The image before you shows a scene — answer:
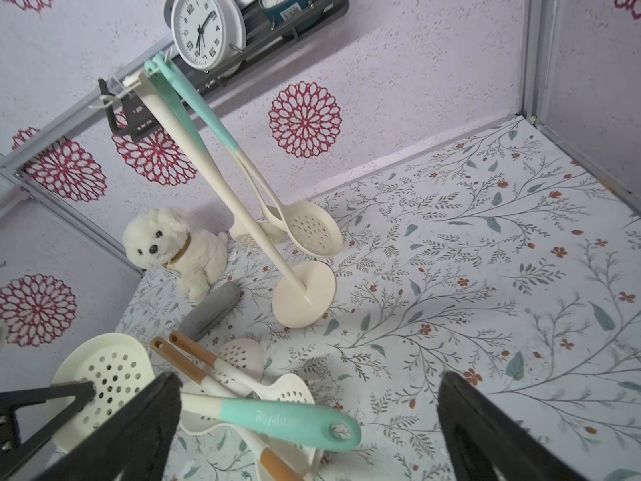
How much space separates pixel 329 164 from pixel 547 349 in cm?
54.6

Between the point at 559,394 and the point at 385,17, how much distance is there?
598 millimetres

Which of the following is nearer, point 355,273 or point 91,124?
point 355,273

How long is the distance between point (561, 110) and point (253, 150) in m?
0.640

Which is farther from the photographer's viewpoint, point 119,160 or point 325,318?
point 119,160

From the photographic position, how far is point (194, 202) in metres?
0.780

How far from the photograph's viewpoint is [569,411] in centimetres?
30.1

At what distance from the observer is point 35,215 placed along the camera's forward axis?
0.701 meters

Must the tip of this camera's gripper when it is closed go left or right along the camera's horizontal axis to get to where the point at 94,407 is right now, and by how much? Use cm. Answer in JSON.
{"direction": "left", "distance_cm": 22.3}

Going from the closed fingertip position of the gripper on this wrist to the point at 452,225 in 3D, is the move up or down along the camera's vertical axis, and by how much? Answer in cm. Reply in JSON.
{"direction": "up", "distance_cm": 7.5}

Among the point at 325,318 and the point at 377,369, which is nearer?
the point at 377,369

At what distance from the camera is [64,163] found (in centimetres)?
67.3

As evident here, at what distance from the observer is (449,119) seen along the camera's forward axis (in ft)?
2.107

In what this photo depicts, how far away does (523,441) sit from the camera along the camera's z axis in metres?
0.067

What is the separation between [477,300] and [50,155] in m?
0.997

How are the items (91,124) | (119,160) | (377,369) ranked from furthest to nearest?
(119,160)
(91,124)
(377,369)

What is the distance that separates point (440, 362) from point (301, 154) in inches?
20.68

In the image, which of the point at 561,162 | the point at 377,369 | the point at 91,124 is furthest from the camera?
the point at 91,124

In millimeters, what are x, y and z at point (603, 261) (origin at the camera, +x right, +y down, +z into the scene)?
(369, 26, 368)

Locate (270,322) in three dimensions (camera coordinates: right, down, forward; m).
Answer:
(-0.102, 0.153, 0.537)

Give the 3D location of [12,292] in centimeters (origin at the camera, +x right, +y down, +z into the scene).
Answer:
(-75.6, 11.9, 62.6)

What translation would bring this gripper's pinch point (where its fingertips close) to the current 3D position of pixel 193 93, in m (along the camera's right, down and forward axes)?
(-0.131, -0.193, 0.179)

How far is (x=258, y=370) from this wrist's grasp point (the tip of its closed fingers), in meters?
0.422

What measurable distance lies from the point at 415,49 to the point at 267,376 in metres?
0.651

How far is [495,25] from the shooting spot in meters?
0.528

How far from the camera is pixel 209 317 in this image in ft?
1.881

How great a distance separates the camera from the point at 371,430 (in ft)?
1.176
